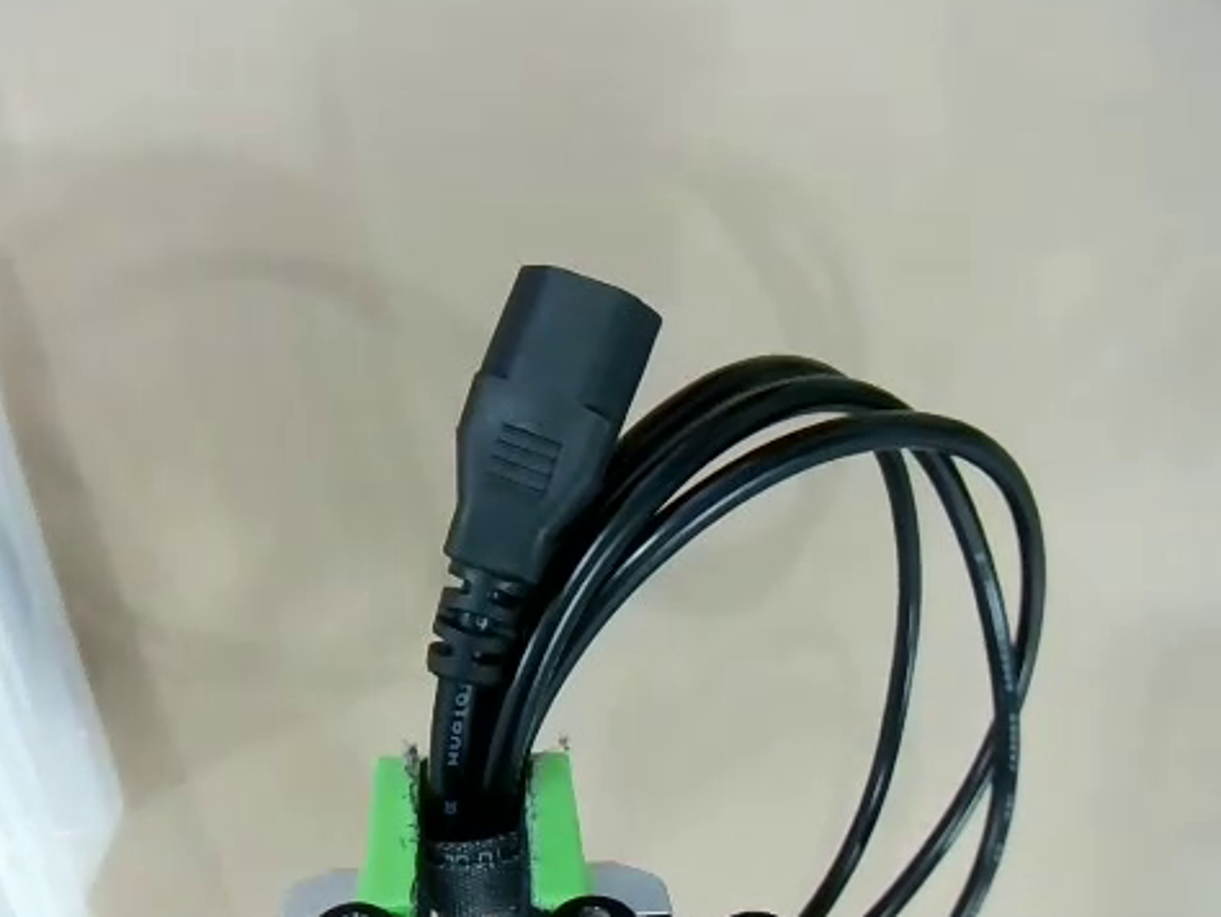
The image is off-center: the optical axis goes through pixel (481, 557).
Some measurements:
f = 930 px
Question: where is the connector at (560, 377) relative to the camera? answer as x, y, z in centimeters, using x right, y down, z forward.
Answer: [1.1, -2.6, 13.1]

